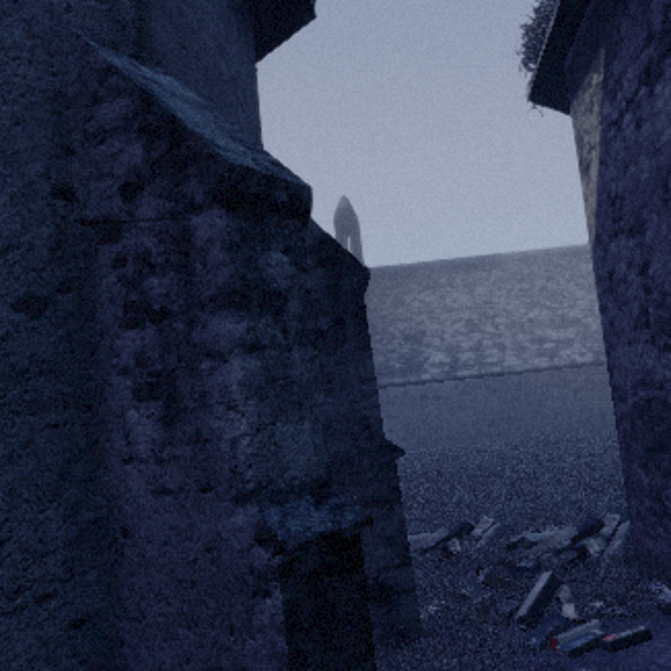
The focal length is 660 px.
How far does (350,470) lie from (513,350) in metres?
23.2

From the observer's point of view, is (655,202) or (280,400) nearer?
(280,400)

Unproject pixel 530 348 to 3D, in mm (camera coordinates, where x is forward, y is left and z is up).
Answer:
(28419, -8680, -534)

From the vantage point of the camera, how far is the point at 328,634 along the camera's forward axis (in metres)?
3.32

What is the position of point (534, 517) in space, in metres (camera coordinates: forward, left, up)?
(11.26, -3.47, -3.11)

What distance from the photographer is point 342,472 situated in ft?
21.8

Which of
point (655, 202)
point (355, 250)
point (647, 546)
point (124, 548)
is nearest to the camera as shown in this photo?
point (124, 548)

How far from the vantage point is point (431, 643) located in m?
6.57

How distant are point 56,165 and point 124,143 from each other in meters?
0.48

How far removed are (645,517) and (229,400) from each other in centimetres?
687

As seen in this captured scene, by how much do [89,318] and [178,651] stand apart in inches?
72.4

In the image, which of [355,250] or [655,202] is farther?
[355,250]

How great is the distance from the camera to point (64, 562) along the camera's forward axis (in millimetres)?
3734

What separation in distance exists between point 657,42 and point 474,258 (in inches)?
1147

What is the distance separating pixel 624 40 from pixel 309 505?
618 centimetres

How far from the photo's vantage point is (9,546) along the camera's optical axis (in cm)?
362

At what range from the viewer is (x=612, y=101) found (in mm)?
7400

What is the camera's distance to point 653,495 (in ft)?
25.4

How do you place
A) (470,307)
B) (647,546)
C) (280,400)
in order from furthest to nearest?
1. (470,307)
2. (647,546)
3. (280,400)

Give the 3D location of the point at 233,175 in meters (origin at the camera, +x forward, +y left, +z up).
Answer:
(3.37, 0.50, 0.82)

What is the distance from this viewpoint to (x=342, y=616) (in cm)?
341

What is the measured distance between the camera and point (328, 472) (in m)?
3.70
